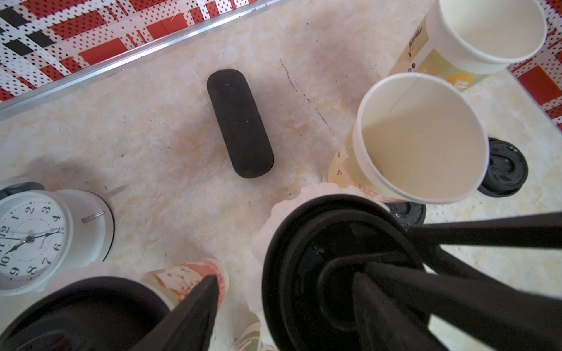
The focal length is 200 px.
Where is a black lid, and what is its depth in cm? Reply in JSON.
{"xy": [508, 168], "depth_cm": 29.6}
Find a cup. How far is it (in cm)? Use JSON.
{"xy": [455, 48], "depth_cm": 15.7}
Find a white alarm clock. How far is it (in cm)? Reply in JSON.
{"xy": [55, 225], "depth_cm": 22.6}
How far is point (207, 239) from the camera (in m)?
0.271
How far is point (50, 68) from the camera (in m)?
0.327
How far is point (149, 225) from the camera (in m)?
0.271
